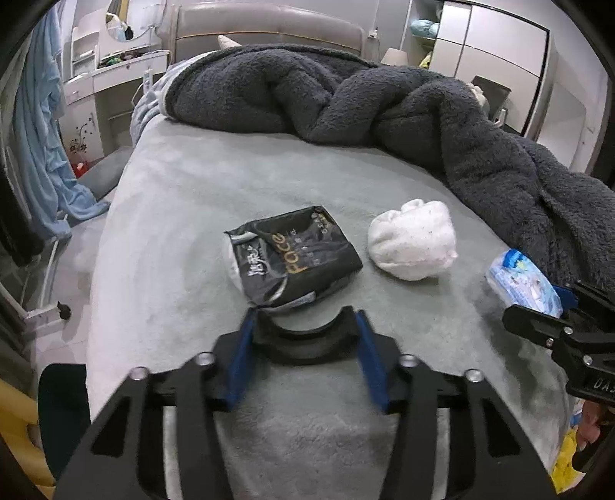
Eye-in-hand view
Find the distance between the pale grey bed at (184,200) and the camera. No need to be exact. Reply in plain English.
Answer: In camera coordinates, the pale grey bed at (184,200) has a depth of 19 cm.
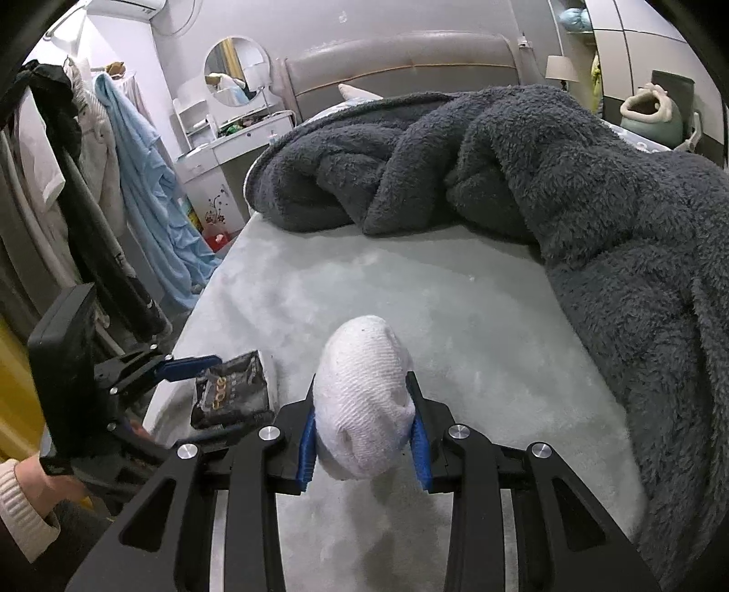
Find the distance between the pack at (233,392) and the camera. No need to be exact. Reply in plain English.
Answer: In camera coordinates, the pack at (233,392) has a depth of 18 cm.
